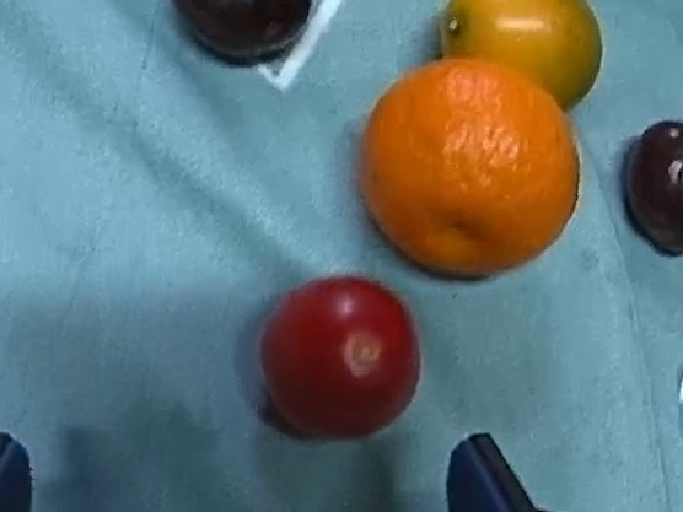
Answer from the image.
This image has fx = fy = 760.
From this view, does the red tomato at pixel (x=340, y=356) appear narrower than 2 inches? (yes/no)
Yes.

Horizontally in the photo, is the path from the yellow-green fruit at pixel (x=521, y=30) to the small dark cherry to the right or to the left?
Right.

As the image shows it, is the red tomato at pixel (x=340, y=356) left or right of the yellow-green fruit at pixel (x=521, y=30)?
Left.

